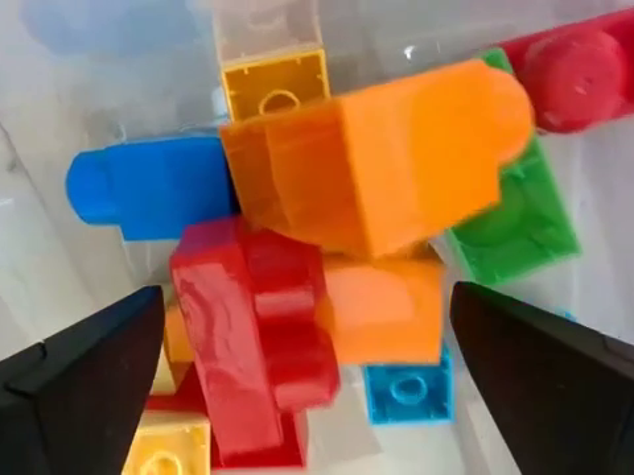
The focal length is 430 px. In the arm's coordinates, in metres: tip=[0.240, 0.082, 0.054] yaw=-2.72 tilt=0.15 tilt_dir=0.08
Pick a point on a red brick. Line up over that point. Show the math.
Red brick: pixel (247, 329)
Where the gripper would land: (321, 298)
Gap right in the image ≈ -0.018 m
Gap up in the image ≈ -0.006 m
Image right, in the arm's axes = (cos(yaw), sin(yaw)) = (cos(-2.72), sin(-2.72)) = (-0.912, -0.409)
Image up, in the arm's axes = (-sin(yaw), cos(yaw)) = (0.409, -0.912)
Move = gap right * image right + gap up * image up = -0.018 * (-0.912, -0.409) + (-0.006) * (0.409, -0.912) = (0.014, 0.013) m
Target = tip + move = (0.240, 0.082) + (0.014, 0.013) = (0.254, 0.095) m
Length of the move = sqrt(0.014^2 + 0.013^2) = 0.019 m
Already lined up (within 0.02 m)? 0.019 < 0.02, so yes
